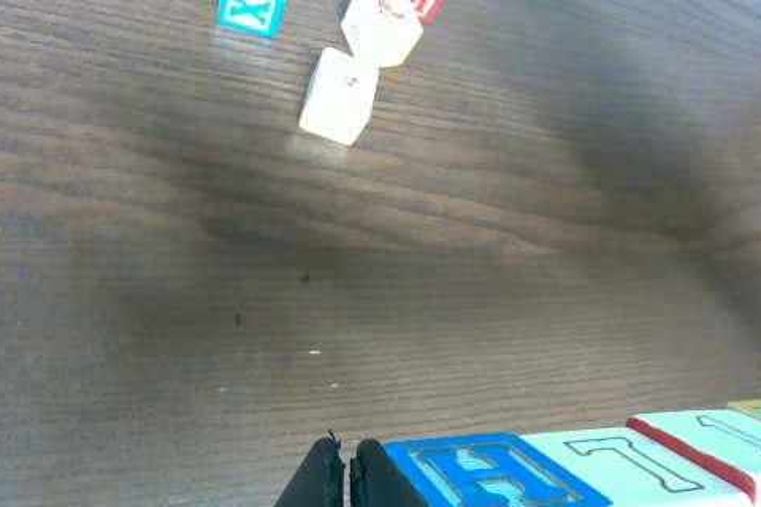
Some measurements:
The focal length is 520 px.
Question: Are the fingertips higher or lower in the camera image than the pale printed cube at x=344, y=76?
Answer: In the camera image, the fingertips appear lower than the pale printed cube at x=344, y=76.

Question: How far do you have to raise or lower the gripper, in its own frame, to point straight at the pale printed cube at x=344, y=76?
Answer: Move the gripper 5 cm up.

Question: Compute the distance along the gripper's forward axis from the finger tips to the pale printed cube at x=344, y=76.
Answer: 20 cm or so.

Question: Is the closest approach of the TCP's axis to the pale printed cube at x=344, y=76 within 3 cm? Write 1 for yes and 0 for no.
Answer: 0

